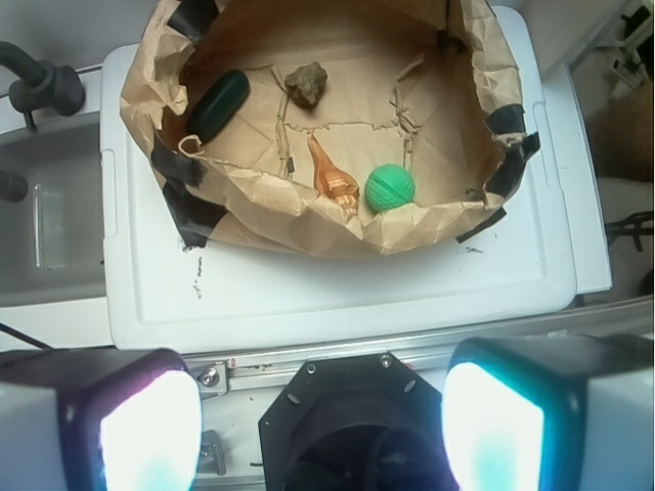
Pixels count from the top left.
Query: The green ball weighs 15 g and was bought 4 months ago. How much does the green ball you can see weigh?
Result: The green ball weighs 15 g.
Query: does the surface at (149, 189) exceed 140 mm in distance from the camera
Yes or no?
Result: yes
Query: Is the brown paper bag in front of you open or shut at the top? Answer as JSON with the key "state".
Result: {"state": "open"}
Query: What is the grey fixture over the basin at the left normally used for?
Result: Dispensing water
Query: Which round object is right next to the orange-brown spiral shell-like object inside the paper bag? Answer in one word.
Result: Ball
